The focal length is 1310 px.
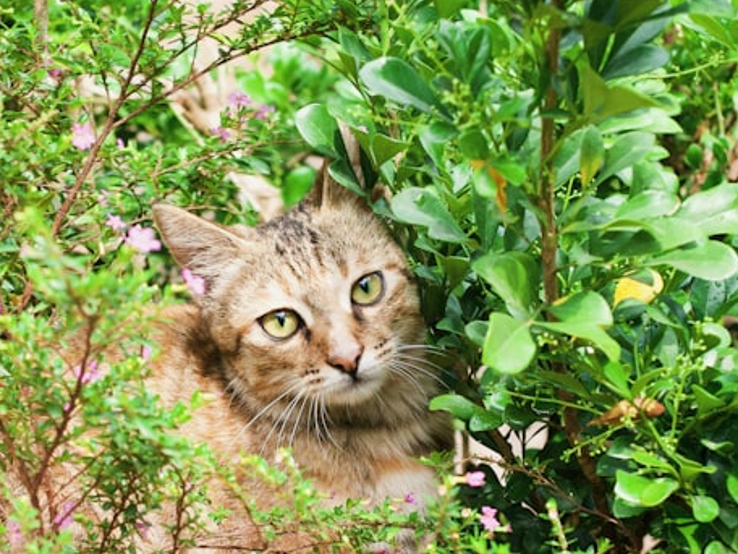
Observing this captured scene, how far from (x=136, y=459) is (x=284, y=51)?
235 centimetres

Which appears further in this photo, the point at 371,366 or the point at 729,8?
the point at 371,366

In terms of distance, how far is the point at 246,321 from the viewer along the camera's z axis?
301 centimetres

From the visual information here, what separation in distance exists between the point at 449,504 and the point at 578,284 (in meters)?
0.41

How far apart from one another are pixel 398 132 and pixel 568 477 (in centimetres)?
76

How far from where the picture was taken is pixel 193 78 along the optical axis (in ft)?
9.29

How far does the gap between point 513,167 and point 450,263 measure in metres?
0.54

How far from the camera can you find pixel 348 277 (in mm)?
2974

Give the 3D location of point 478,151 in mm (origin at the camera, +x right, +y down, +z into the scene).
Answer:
(157, -180, 1913)

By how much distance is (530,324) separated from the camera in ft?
6.39

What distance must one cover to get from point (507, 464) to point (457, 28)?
80 cm

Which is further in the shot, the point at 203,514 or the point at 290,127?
the point at 290,127

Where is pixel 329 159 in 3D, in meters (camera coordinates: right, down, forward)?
(-0.09, -0.26, 2.91)

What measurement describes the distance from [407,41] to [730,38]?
0.63 metres

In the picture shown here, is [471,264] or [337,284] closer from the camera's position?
[471,264]

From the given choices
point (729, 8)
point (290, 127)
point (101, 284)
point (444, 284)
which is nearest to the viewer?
point (101, 284)

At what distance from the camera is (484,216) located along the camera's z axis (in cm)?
224

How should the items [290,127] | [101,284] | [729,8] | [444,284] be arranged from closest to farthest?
[101,284] → [729,8] → [444,284] → [290,127]

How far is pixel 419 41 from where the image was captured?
230 centimetres

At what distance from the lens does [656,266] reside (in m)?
2.12

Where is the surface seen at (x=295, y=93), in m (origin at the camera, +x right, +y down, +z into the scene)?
(-0.22, -0.54, 3.92)

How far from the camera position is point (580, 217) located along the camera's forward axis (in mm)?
2105

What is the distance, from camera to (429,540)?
212 centimetres
